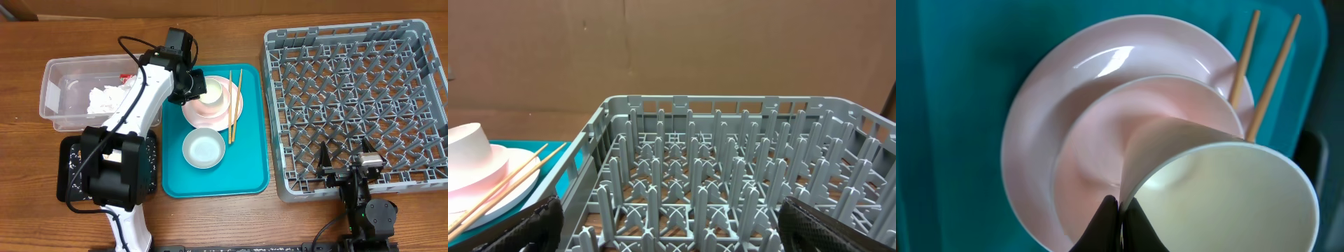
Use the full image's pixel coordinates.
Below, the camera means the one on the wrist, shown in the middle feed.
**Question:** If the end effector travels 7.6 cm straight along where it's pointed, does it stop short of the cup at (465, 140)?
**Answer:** yes

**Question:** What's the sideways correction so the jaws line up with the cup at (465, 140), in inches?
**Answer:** left 10.4

